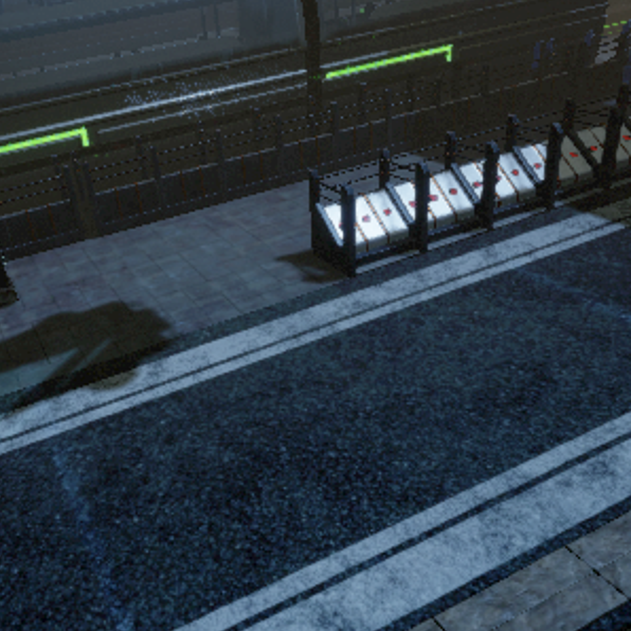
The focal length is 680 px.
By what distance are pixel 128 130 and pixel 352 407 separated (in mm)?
7936

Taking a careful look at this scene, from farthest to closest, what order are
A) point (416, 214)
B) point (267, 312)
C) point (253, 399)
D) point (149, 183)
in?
1. point (149, 183)
2. point (416, 214)
3. point (267, 312)
4. point (253, 399)

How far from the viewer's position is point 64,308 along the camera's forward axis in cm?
921

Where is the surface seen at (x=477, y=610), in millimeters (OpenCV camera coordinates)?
(1113, 2099, 4934)

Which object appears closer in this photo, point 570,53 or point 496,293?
point 496,293

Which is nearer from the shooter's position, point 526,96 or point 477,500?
point 477,500

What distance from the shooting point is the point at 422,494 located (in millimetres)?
5952

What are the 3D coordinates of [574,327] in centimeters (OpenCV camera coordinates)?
(287, 15, 816)

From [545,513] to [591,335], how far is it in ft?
9.45

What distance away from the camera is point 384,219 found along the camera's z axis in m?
10.0

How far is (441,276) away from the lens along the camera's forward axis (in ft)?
30.9

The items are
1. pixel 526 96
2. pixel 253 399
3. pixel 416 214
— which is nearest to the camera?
pixel 253 399

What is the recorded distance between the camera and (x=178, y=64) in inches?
589

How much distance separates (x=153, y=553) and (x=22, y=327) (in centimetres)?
467

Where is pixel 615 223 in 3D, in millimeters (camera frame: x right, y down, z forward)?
(4240, -1312, 10528)

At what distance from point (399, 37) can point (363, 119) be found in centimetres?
202

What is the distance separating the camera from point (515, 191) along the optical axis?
36.0ft

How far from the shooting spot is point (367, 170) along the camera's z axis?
43.8ft

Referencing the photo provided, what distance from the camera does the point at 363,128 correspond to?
13393 millimetres

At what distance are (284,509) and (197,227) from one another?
669 centimetres

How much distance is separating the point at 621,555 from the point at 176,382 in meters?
4.54

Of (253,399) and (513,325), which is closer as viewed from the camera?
(253,399)

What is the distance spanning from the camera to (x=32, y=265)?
10.5 metres
